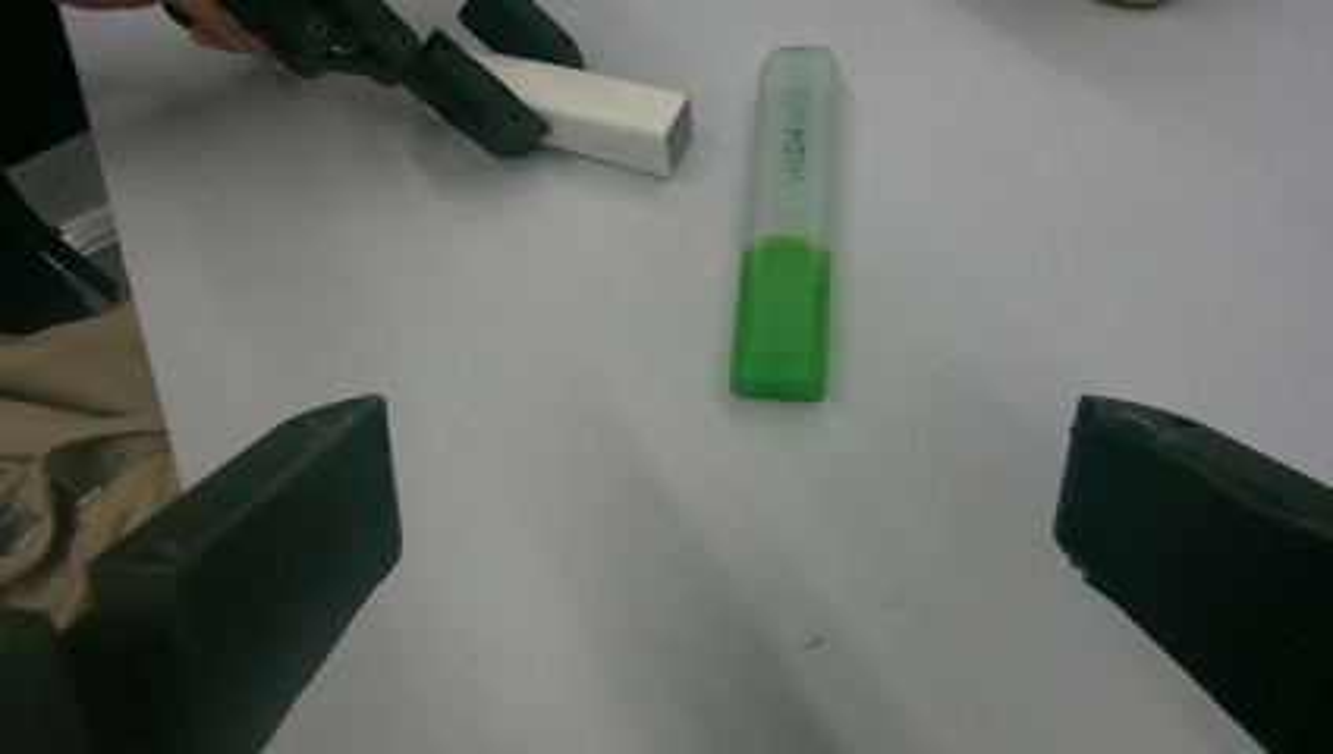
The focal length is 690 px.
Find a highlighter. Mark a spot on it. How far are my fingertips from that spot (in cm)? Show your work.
Where the fingertips would meet: pixel (719, 415), depth ≈ 11.2 cm
Highlighter: pixel (787, 237), depth ≈ 18.1 cm
Forward = object depth − fingertip depth = 18.1 − 11.2 = 6.9 cm
Right of the fingertips ≈ 2.4 cm
Down from the fingertips ≈ -4.3 cm
Distance = √(forward² + right² + down²) = √(6.9² + 2.4² + (-4.3)²) = 8.5 cm
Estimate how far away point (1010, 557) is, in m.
0.150
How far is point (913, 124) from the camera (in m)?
0.212
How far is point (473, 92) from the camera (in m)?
0.205
